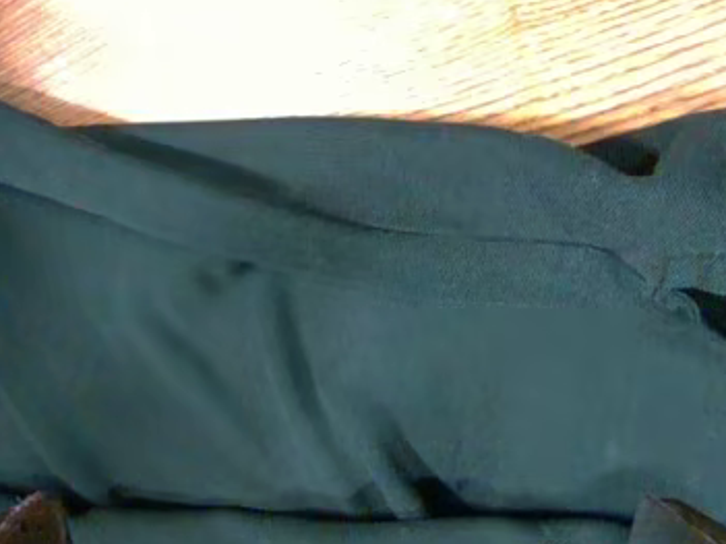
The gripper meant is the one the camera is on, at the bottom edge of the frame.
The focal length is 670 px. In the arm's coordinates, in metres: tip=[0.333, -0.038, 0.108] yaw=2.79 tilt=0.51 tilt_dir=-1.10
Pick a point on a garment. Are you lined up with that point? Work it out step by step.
Garment: pixel (352, 346)
Going straight down, the gripper lands at: (517, 365)
Gap right in the picture ≈ -0.055 m
Gap up in the picture ≈ 0.001 m
Picture right, in the arm's axes = (cos(yaw), sin(yaw)) = (cos(2.79), sin(2.79)) = (-0.939, 0.344)
Picture up, in the arm's axes = (-sin(yaw), cos(yaw)) = (-0.344, -0.939)
Move = gap right × picture right + gap up × picture up = -0.055 × (-0.939, 0.344) + 0.001 × (-0.344, -0.939) = (0.051, -0.020) m
New position = tip + move = (0.333, -0.038) + (0.051, -0.020) = (0.384, -0.058) m
Length of the move = √(0.051² + (-0.020)²) = 0.055 m
Lined up (within 0.02 m)? 0.055 ≥ 0.02, so no
